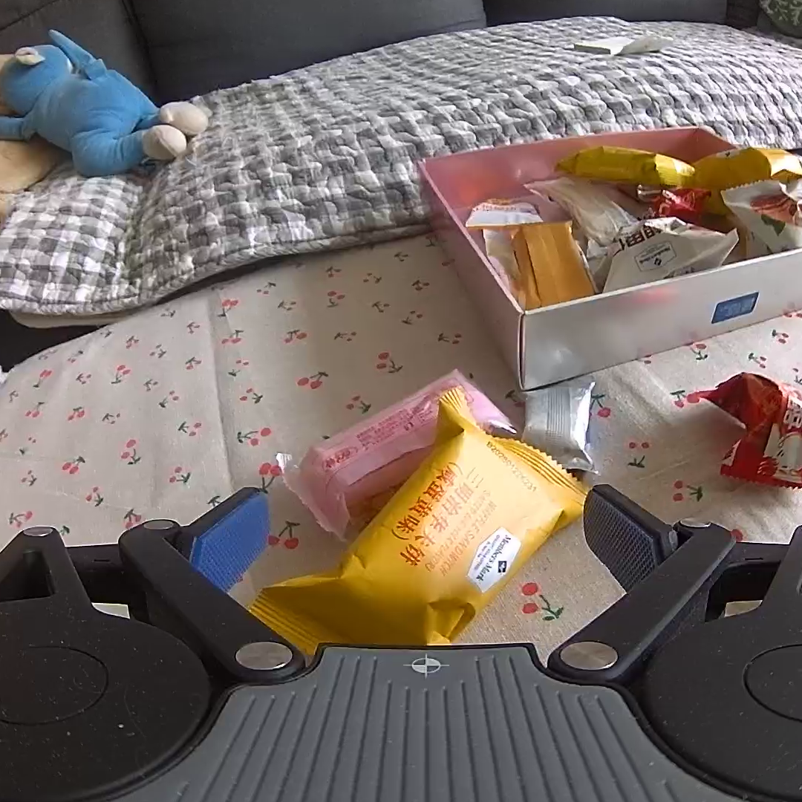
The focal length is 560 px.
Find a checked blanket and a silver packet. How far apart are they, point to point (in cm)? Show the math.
Checked blanket: pixel (428, 100), depth ≈ 46.7 cm
Silver packet: pixel (559, 425), depth ≈ 23.1 cm
Difference in the image plane ≈ 27.0 cm
Depth difference = 46.7 − 23.1 = 23.6 cm
Straight-line distance = √(difference in the image plane² + depth difference²) = √(27.0² + 23.6²) = 35.9 cm
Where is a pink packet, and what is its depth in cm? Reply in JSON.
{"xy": [368, 457], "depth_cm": 21.9}
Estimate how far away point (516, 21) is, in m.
0.843
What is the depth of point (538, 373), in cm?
25.8
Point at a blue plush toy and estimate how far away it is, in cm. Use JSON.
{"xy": [79, 115], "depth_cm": 52.7}
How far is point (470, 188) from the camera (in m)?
0.398
